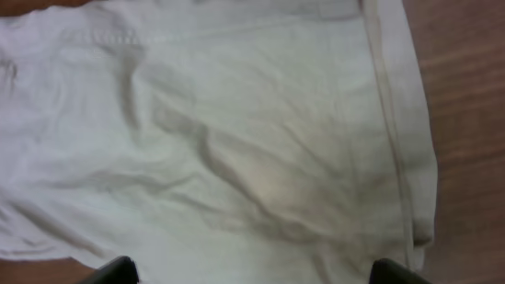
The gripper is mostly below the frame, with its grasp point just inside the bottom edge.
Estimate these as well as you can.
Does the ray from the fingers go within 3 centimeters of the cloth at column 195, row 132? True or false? false
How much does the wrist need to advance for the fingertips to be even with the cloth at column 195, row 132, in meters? 0.185 meters
